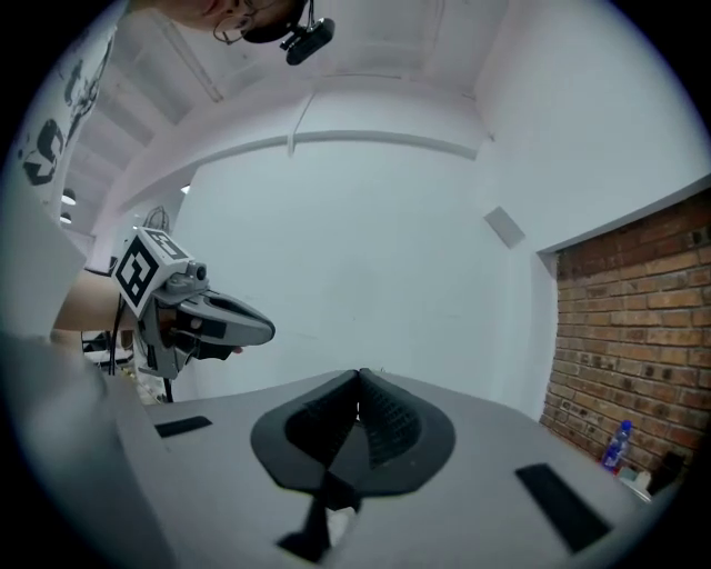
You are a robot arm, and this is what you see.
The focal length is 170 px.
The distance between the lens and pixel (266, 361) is 85.6 centimeters.
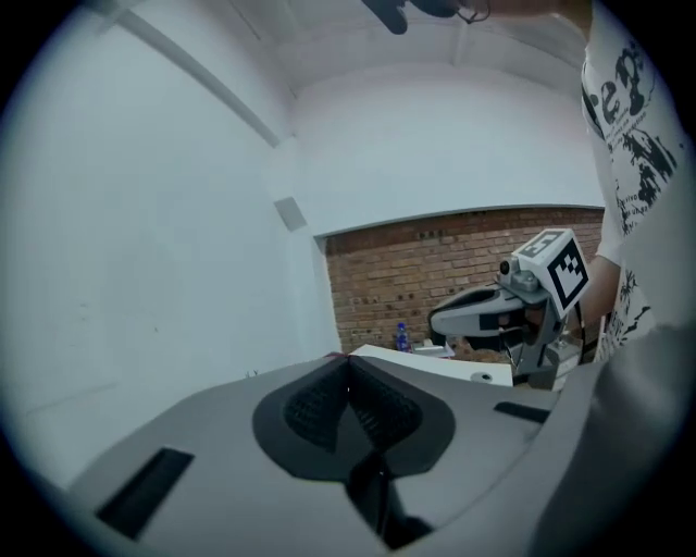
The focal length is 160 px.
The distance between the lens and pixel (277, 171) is 105.8 centimeters.
